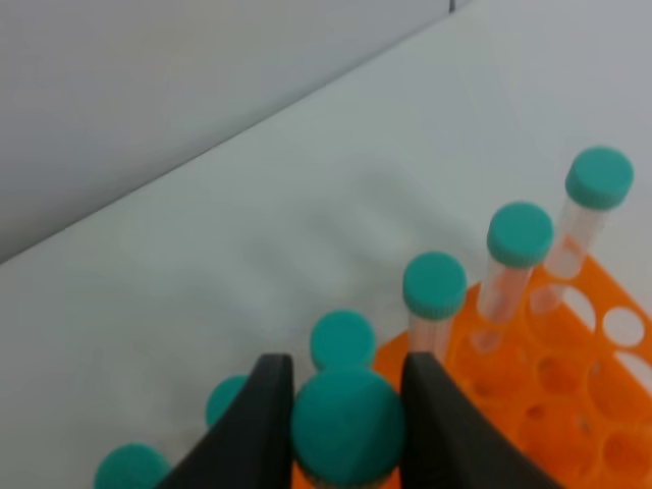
Query: The point at [84, 193] and the point at [63, 96]: which one is nearer to the camera? Use a full sentence.
Result: Of the point at [84, 193] and the point at [63, 96], the one in front from the camera's view is the point at [63, 96].
Query: The point at [73, 427] and the point at [233, 458]: which one is nearer to the camera? Use a full sentence.
Result: Of the point at [73, 427] and the point at [233, 458], the one in front from the camera's view is the point at [233, 458].
Query: The point at [168, 162] and the point at [440, 265]: which one is nearer to the camera? Use a full sentence.
Result: Of the point at [168, 162] and the point at [440, 265], the one in front from the camera's view is the point at [440, 265].
Query: Tell me how far into the scene the point at [82, 189] sits, measured from the camera. Use a full sentence.
Result: The camera sees the point at [82, 189] at a depth of 39.5 cm.
Query: Determine the distance from the point at [233, 458] to the point at [73, 427]. Use a full sentence.
Result: In the real scene, the point at [233, 458] and the point at [73, 427] are separated by 28.2 cm, point to point.
Query: How far from the point at [440, 265] is the point at [63, 96]? Use a full sentence.
Result: The 3D distance between the point at [63, 96] and the point at [440, 265] comes to 24.0 cm.
Query: From the point at [82, 189], how far is the point at [84, 193]? Use a full sentence.
Result: The point at [84, 193] lies at a distance from the point at [82, 189] of about 0.4 cm.
